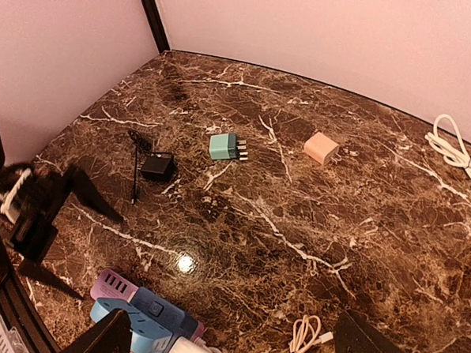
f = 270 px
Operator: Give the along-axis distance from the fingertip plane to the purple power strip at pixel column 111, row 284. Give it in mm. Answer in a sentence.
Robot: The forward distance from the fingertips along the tool axis to the purple power strip at pixel column 111, row 284 is 174 mm.
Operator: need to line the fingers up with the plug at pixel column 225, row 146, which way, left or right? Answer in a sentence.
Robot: Aligning the TCP with the plug at pixel column 225, row 146 requires a shift to the left.
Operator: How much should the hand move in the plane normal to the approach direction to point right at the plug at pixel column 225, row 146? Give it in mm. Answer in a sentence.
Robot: The alignment correction needed for the plug at pixel column 225, row 146 in the tool frame is 14 mm left and 37 mm down.
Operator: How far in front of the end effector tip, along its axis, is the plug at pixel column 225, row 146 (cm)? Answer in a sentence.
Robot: The along-axis distance from the fingertips to the plug at pixel column 225, row 146 works out to 36.6 cm.
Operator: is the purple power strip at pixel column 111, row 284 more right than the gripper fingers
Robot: nope
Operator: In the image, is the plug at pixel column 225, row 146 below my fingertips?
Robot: Nope.
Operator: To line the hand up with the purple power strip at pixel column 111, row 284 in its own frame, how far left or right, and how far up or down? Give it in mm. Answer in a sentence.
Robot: The sideways and vertical offset from the gripper's axis to the purple power strip at pixel column 111, row 284 is 164 mm left and 166 mm down.
